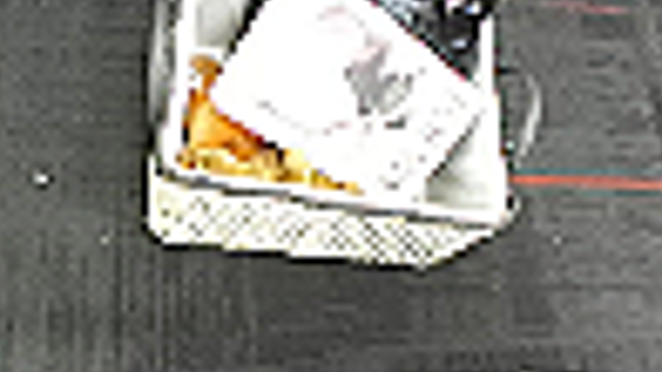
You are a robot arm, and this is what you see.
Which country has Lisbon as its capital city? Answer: Portugal
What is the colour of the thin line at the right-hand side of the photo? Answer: Red-orange
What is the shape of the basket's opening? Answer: The opening of the basket appears to be roughly rectangular.
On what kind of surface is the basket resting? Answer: It is resting on a dark grey surface with a streaked texture.
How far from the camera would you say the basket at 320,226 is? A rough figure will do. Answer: 674 mm
